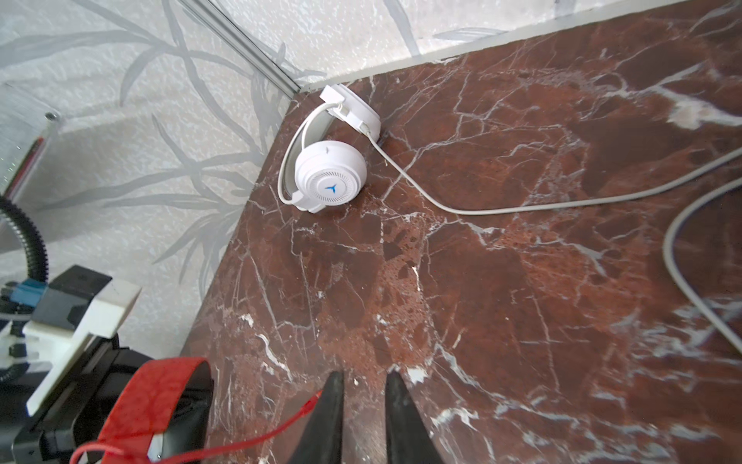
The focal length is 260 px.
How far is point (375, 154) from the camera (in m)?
0.40
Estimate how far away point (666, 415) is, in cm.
15.9
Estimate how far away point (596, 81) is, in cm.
24.0
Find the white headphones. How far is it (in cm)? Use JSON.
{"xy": [325, 168], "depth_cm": 32.8}
